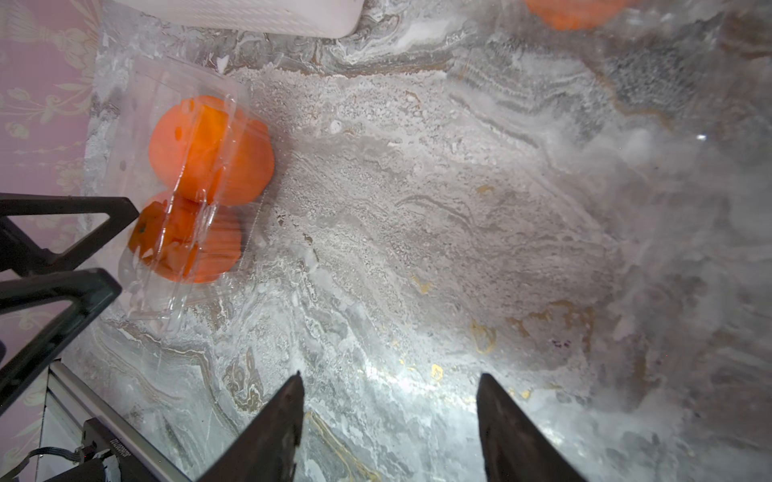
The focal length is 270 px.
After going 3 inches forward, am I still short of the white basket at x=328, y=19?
Yes
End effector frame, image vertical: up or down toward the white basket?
Up
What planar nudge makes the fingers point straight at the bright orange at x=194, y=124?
4.8 inches left, 2.8 inches up
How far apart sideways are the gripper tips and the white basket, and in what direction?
1.5 inches left
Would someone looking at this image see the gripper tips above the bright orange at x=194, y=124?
No
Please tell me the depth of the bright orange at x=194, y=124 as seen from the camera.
6.6 inches
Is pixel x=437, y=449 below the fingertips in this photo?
Yes
